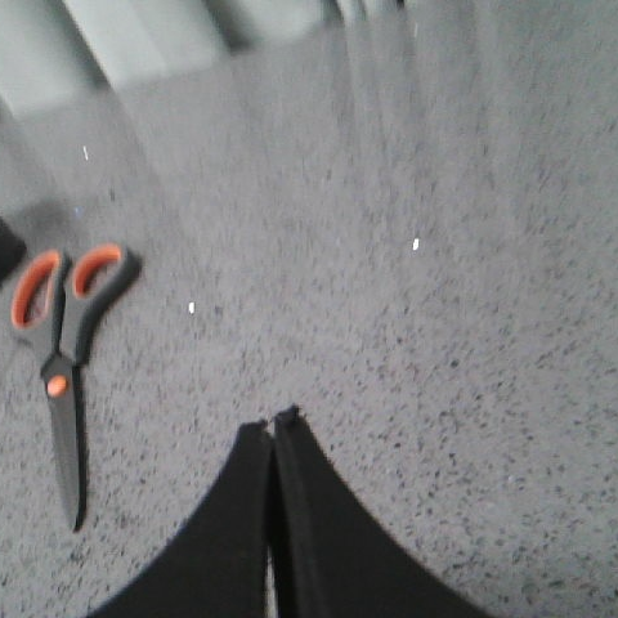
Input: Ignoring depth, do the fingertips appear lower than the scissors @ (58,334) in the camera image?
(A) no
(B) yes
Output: B
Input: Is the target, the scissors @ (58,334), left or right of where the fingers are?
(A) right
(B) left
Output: B
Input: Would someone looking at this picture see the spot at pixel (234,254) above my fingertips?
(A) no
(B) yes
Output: B
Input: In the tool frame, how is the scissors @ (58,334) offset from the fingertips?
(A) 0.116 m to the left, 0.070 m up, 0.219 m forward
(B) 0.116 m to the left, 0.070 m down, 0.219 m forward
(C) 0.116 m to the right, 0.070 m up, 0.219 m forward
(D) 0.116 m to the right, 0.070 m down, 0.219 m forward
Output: B
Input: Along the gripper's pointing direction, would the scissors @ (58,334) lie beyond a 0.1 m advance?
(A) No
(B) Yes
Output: B
